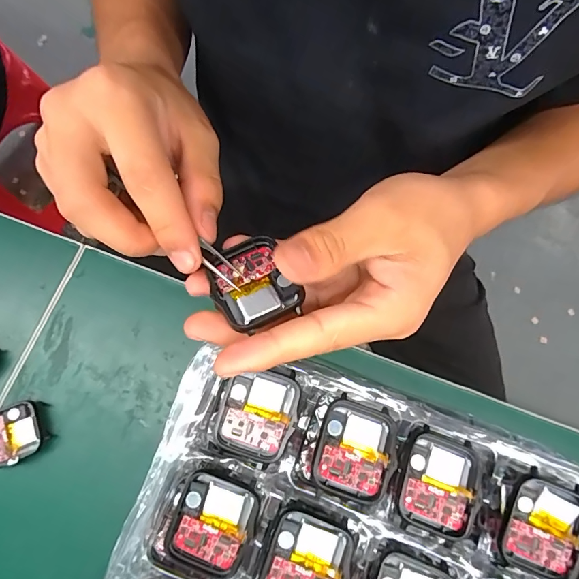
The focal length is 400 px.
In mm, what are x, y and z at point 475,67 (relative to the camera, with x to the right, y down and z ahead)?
(105, -127, 229)

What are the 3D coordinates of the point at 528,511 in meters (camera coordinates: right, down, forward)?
(0.116, 0.108, 0.200)

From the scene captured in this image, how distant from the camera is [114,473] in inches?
10.94

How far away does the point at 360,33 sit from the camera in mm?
251

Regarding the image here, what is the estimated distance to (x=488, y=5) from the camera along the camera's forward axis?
7.96 inches

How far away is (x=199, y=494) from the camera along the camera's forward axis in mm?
195

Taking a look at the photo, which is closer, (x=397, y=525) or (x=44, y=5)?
(x=397, y=525)

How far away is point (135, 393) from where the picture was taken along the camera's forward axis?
0.963 feet

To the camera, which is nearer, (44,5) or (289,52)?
(289,52)

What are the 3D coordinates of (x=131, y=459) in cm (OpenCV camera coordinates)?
(-11.0, 11.8, 28.0)

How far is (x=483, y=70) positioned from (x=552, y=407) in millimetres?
1022

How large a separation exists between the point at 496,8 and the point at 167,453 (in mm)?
296

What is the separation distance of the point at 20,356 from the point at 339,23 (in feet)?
1.046

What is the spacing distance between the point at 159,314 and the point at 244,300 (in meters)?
0.148

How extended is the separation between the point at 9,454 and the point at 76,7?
1.735 meters

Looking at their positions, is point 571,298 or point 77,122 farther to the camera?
point 571,298

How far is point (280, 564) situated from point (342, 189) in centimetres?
28.8

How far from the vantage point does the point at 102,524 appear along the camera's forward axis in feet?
0.889

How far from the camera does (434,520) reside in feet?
0.653

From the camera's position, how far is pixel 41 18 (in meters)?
1.340

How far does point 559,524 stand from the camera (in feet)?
0.660

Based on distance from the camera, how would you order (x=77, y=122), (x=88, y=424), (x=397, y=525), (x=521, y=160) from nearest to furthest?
(x=77, y=122), (x=397, y=525), (x=521, y=160), (x=88, y=424)

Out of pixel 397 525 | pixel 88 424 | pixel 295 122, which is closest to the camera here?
pixel 397 525
